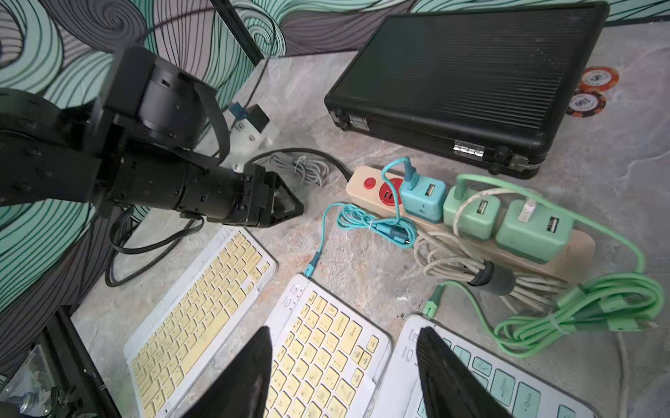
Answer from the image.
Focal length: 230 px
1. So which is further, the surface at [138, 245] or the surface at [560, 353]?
The surface at [138, 245]
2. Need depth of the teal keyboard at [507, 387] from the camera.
Roughly 197 mm
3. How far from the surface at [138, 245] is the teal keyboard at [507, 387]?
Roughly 630 mm
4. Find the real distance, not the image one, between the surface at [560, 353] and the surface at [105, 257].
Roughly 768 mm
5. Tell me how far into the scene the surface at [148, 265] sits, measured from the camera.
Roughly 433 mm
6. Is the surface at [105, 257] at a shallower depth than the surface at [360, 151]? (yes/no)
No
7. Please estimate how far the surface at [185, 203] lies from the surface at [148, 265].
Roughly 299 mm
